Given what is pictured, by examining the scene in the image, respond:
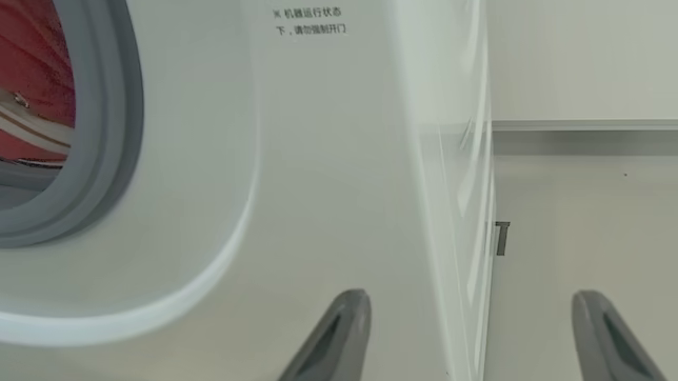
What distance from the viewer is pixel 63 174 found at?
30.7 cm

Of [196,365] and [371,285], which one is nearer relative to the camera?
[371,285]

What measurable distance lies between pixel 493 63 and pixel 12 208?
63.3 centimetres

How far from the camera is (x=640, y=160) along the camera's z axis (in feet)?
2.581

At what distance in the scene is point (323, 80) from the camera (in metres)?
0.219

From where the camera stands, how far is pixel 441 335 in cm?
29.0

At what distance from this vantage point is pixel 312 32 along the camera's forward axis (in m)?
0.209

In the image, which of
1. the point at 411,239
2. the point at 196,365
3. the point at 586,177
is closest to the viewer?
the point at 411,239

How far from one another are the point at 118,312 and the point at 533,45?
0.636 metres

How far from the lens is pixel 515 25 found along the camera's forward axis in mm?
735

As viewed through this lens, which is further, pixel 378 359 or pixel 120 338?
pixel 120 338

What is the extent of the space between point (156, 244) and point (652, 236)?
1.993 ft

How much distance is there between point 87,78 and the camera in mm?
265

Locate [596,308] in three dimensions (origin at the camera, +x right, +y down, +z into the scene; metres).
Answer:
(0.047, 0.022, 0.087)

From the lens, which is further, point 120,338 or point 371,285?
point 120,338

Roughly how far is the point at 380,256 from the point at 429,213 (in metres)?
0.036

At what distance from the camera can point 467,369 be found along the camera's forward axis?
0.362 meters

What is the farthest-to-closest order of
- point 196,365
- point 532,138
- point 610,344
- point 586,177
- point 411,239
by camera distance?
point 532,138 → point 586,177 → point 196,365 → point 411,239 → point 610,344

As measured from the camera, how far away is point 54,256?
1.181 feet

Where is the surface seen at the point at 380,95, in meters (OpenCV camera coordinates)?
(0.017, -0.038, 0.215)

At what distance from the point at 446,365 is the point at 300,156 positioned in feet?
0.520

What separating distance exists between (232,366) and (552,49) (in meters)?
0.628

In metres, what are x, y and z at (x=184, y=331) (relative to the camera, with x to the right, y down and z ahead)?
(-0.095, 0.089, 0.341)
